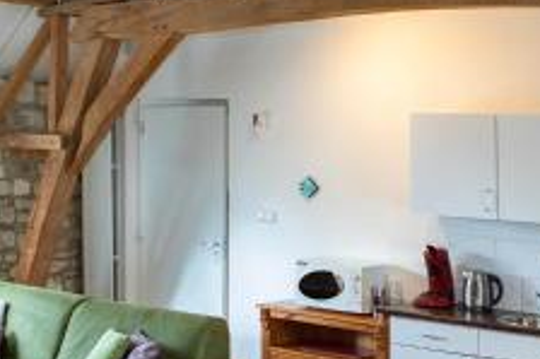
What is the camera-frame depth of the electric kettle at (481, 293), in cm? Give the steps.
Edge pixels: (458, 290), (503, 290)
Actual span across the view ≈ 26.2 cm
Apparent span = 503 − 458 = 45 px
Focal length ≈ 1010 px
Depth = focal length × actual span / apparent span = 1010 × 26.2 / 45 = 588.0 cm
